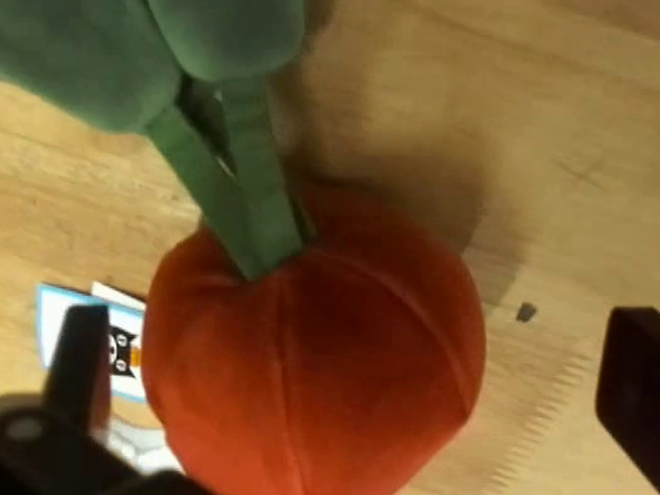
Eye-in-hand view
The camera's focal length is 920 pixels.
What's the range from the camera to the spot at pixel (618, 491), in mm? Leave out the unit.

277

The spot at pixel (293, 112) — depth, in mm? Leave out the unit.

226

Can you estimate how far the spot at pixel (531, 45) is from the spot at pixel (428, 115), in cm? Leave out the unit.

2.7

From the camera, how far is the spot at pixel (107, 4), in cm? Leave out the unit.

18.4

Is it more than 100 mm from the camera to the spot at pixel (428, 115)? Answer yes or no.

yes

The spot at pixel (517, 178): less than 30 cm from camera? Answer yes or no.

yes

